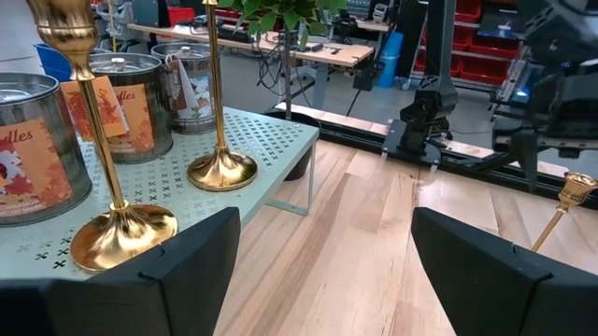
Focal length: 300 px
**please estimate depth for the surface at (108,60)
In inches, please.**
11.3 inches

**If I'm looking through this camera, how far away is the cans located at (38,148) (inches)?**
8.1 inches

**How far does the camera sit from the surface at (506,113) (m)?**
3.653 meters

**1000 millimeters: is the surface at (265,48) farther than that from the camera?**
Yes

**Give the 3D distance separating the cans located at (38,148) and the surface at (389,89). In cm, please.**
401.9 centimeters

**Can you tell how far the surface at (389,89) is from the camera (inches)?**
152.1 inches

